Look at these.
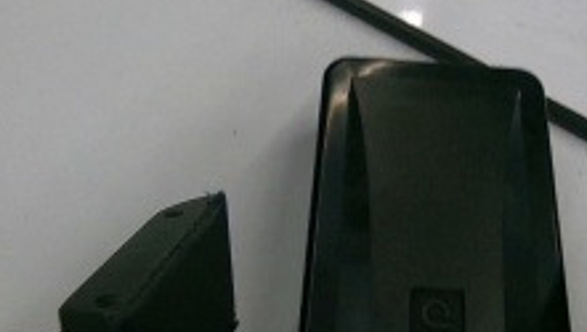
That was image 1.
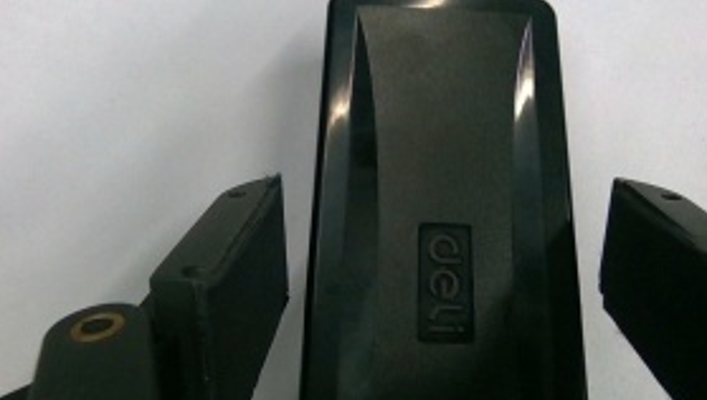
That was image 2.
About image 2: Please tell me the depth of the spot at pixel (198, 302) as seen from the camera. 66 mm
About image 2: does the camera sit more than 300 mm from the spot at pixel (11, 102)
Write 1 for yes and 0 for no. 0
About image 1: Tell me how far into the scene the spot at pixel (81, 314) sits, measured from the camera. 66 mm
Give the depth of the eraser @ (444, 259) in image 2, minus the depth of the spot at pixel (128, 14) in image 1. -82 mm
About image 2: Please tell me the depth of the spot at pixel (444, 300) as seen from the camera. 93 mm
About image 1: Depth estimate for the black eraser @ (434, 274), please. 92 mm
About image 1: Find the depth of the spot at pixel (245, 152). 154 mm
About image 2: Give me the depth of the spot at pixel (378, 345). 88 mm
